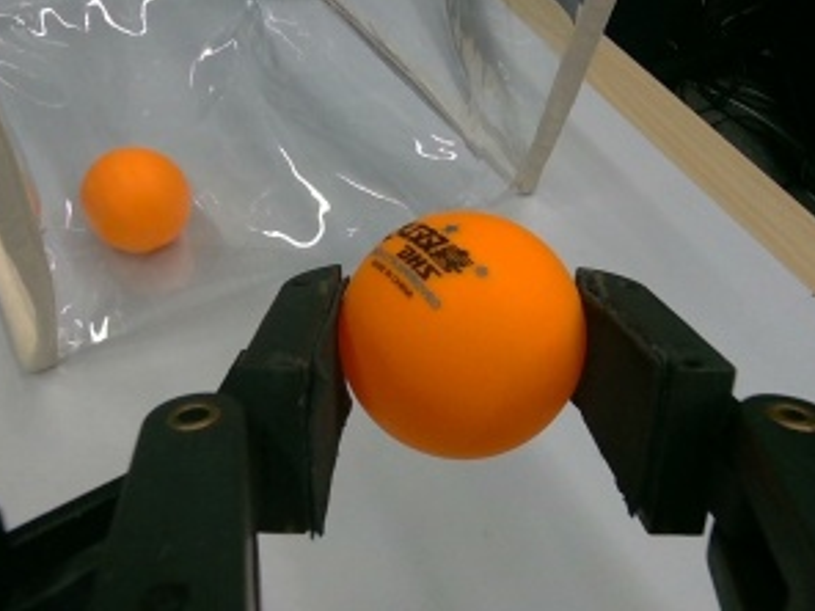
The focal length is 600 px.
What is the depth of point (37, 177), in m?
0.253
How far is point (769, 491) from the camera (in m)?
0.057
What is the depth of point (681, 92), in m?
1.629
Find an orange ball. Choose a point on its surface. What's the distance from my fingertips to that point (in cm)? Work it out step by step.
Where the fingertips would meet: pixel (456, 314), depth: about 11.2 cm
Orange ball: pixel (461, 331), depth: about 7.0 cm
Ahead = object depth - fingertip depth = 7.0 - 11.2 = -4.2 cm
Right of the fingertips: about -0.3 cm
Down from the fingertips: about 0.0 cm
Straight-line distance = sqrt(ahead^2 + right^2 + down^2) = sqrt((-4.2)^2 + (-0.3)^2 + 0.0^2) = 4.2 cm
